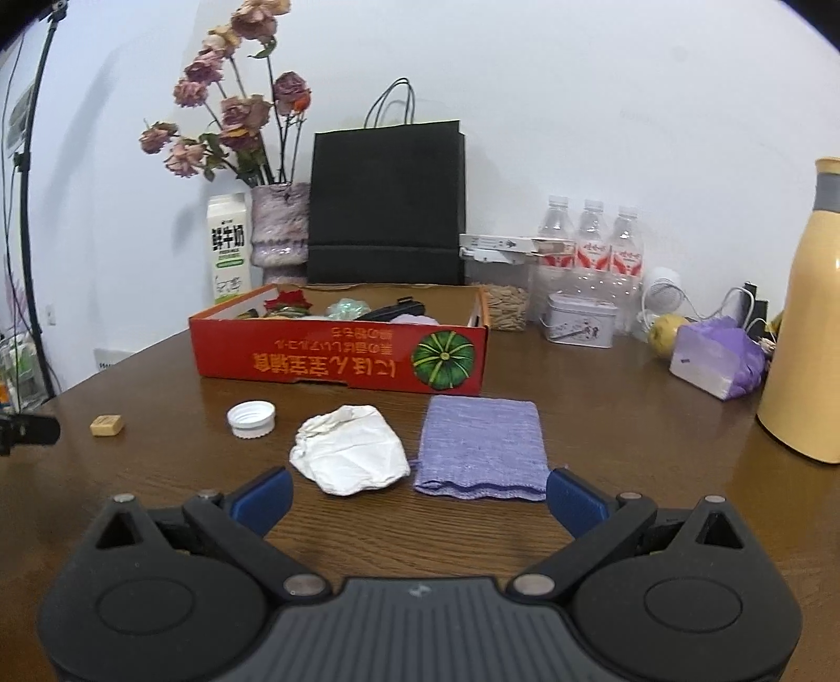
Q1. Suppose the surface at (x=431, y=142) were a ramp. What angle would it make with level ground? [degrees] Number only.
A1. 89

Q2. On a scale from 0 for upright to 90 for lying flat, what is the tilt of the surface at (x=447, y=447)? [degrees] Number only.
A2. 84

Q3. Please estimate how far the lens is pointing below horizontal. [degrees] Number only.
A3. 17

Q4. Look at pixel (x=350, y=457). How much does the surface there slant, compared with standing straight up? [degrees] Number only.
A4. 89

